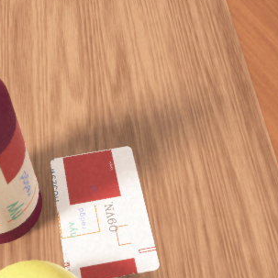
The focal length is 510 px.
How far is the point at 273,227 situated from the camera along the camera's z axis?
1.011 ft

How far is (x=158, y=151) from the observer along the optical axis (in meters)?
0.34

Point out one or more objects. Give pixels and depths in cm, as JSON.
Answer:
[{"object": "card", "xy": [103, 215], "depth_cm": 30.9}]

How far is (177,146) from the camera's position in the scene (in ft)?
1.11

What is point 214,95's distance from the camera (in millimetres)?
362

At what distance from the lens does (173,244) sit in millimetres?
301
